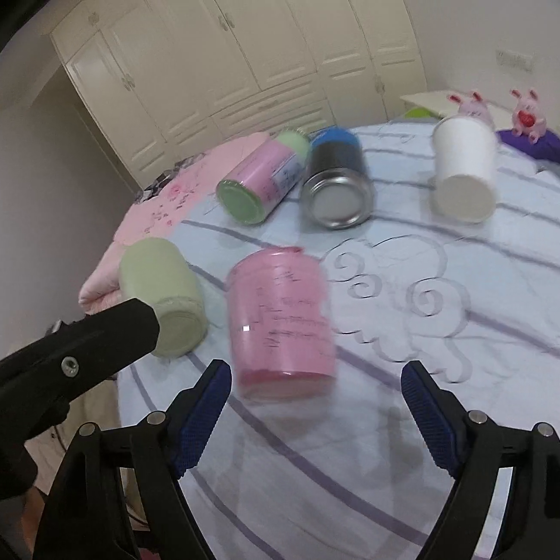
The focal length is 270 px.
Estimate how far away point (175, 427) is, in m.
0.066
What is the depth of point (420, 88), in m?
1.418
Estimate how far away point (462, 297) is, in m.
0.156
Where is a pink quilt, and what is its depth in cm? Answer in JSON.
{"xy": [155, 216], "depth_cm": 92.1}
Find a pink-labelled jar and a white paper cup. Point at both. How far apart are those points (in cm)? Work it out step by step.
Pink-labelled jar: at (282, 341), depth ≈ 12.2 cm
White paper cup: at (464, 142), depth ≈ 16.7 cm
Difference across the image ≈ 20.2 cm
Depth difference = 16.7 - 12.2 = 4.5 cm
Total distance = √(difference across the image² + depth difference²) = √(20.2² + 4.5²) = 20.7 cm
